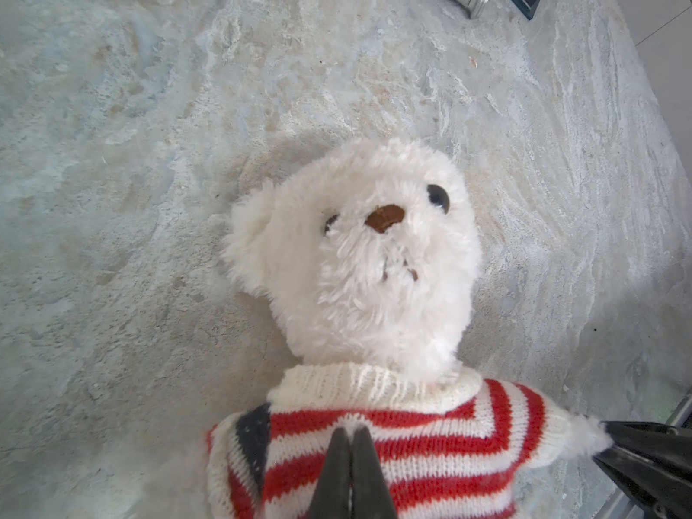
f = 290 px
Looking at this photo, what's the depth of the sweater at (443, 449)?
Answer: About 4.1 inches.
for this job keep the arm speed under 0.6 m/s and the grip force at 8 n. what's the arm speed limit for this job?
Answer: 0.6 m/s
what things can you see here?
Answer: a white teddy bear in a striped knit sweater, a grey mottled surface, black gripper parts
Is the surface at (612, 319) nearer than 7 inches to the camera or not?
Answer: Nope.
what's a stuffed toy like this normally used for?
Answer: cuddling and playing
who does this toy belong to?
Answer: i can't tell who owns it from a photo.
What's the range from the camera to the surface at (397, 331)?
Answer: About 4.6 inches.
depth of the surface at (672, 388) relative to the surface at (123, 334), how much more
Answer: About 6.4 inches.
